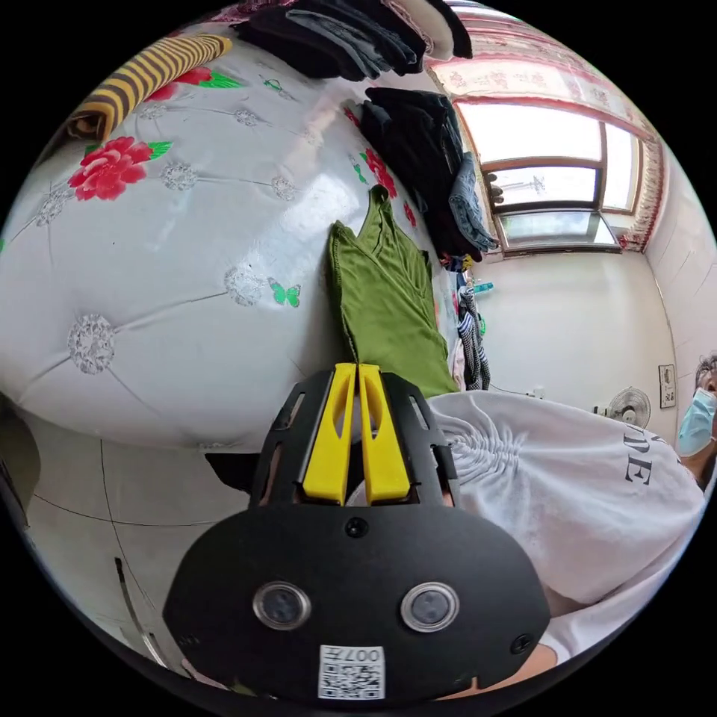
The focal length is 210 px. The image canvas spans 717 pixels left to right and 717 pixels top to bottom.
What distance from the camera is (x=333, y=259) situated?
251mm

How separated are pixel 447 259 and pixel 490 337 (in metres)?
1.783

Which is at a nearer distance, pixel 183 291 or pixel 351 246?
pixel 183 291

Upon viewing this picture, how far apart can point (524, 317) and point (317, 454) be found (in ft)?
8.844

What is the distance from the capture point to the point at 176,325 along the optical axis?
11.5cm

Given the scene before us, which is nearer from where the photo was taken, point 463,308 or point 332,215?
point 332,215

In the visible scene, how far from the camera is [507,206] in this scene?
171.8 cm

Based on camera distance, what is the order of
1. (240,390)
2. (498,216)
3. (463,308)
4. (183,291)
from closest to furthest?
(183,291)
(240,390)
(463,308)
(498,216)

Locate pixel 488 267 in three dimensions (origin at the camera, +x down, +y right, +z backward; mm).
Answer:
(-1239, 1608, -2223)

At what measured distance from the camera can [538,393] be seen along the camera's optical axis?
1731mm

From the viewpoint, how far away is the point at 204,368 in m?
0.132

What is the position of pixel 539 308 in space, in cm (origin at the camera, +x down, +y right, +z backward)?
(-64.3, 200.6, -180.8)

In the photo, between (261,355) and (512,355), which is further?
(512,355)

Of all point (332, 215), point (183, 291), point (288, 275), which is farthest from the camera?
point (332, 215)

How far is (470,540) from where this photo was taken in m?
0.041

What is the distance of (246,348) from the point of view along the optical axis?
0.164m

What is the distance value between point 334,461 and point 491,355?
8.440 feet

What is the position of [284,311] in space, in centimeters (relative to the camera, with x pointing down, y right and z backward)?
(-5.5, -7.8, -20.0)

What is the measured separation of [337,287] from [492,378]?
2.394 meters

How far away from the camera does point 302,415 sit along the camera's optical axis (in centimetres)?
8.5

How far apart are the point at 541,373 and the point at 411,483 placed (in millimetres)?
2540

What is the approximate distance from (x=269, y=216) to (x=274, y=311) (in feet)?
0.364

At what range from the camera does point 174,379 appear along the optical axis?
0.112 meters
